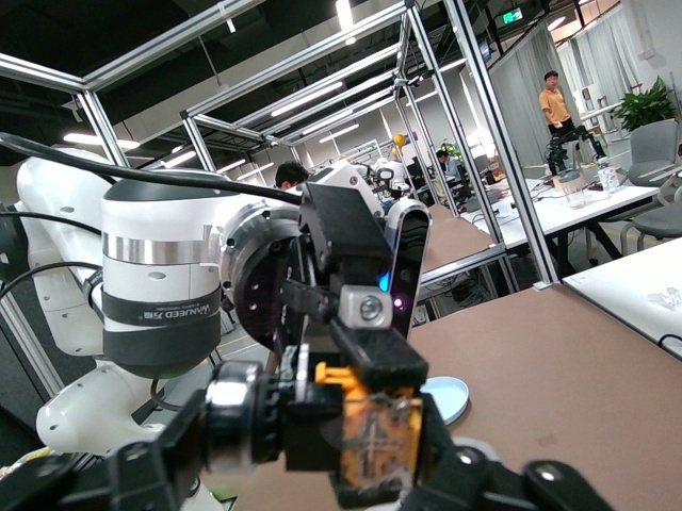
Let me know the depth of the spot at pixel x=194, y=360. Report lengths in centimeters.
30.9 cm

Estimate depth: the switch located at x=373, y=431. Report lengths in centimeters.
11.9 cm

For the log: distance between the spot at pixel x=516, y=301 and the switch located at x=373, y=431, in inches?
49.9 in

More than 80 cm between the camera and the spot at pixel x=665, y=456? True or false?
False

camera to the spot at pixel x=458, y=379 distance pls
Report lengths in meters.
0.946 m

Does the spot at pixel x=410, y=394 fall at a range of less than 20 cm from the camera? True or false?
True

